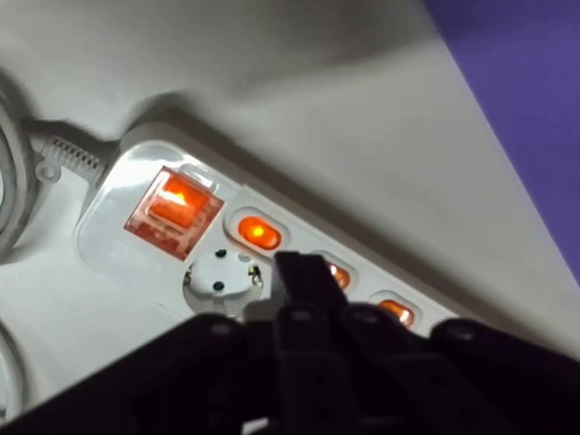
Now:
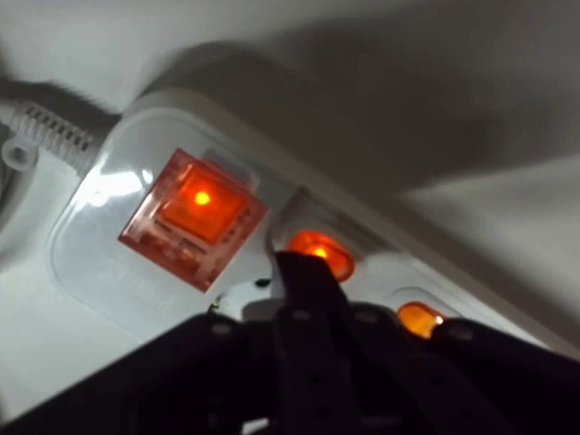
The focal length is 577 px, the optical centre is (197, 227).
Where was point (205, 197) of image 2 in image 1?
[181, 197]
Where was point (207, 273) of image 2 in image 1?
[184, 248]
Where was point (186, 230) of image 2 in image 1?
[169, 219]
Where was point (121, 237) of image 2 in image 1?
[126, 226]
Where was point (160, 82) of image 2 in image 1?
[142, 119]
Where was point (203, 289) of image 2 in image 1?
[182, 258]
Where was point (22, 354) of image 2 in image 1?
[41, 320]
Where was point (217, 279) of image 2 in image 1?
[191, 252]
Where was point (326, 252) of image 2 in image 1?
[263, 230]
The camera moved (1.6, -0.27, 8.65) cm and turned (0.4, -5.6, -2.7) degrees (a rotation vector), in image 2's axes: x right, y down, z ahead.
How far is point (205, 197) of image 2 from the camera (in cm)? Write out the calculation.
Match in image 1: (181, 197)
Lens distortion: small
With the camera's turn undone = (181, 197) rotated by (-0.4, 5.6, 2.7) degrees = (239, 202)
Disparity in x = 239 - 205 = 34 px
Pixels from centre = 239 - 197 = 42 px
Depth = (focal length × move right - pixels from centre × move ahead) / disparity = (577 × 1.6 - 42 × 8.65) / 34 = (923.2 - 363.3) / 34 = 559.9 / 34 = 16.5 cm
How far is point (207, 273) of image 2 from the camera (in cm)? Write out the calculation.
Match in image 1: (184, 248)
Lens distortion: small
With the camera's turn undone = (184, 248) rotated by (-0.4, 5.6, 2.7) degrees = (239, 253)
Disparity in x = 239 - 207 = 32 px
Pixels from centre = 239 - 197 = 42 px
Depth = (focal length × move right - pixels from centre × move ahead) / disparity = (577 × 1.6 - 42 × 8.65) / 32 = (923.2 - 363.3) / 32 = 559.9 / 32 = 17.5 cm
